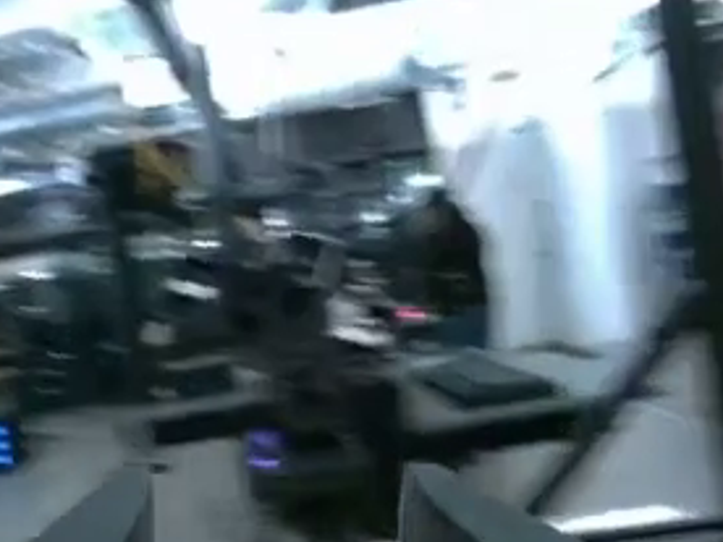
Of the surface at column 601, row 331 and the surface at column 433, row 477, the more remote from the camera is the surface at column 601, row 331.
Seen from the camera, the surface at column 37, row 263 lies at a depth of 5.64 m.
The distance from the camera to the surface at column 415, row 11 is 5.49 m.
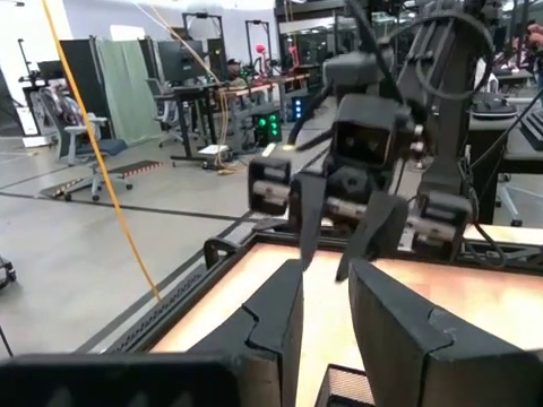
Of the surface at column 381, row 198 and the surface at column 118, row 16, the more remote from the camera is the surface at column 118, row 16.
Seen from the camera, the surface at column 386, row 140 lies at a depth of 0.28 m.
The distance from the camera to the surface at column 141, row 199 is 3.80 m.
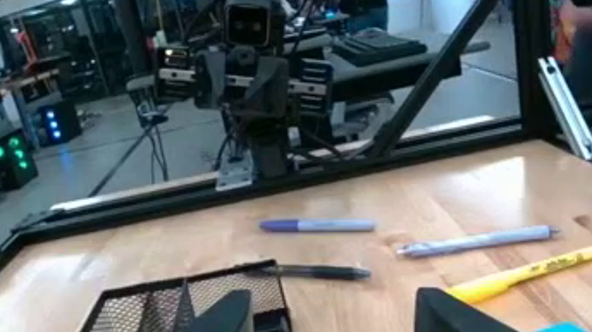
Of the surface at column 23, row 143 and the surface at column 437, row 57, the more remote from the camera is the surface at column 23, row 143.
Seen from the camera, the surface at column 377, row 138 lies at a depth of 0.76 m.
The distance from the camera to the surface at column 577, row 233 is 0.49 m.
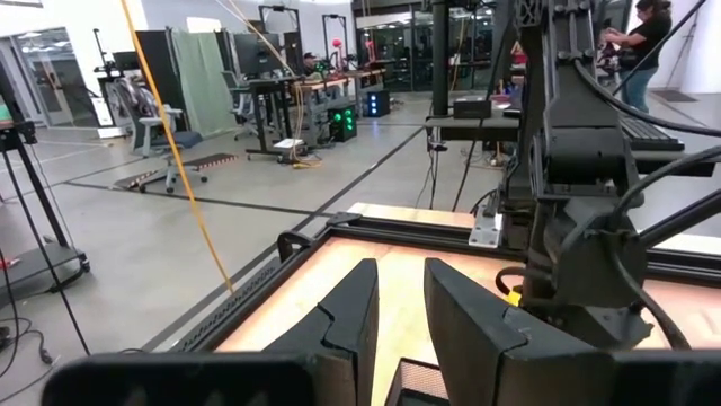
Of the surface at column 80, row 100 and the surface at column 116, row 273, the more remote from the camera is the surface at column 80, row 100.
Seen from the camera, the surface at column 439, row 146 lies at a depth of 1.19 m.
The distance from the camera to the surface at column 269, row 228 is 2.88 m.
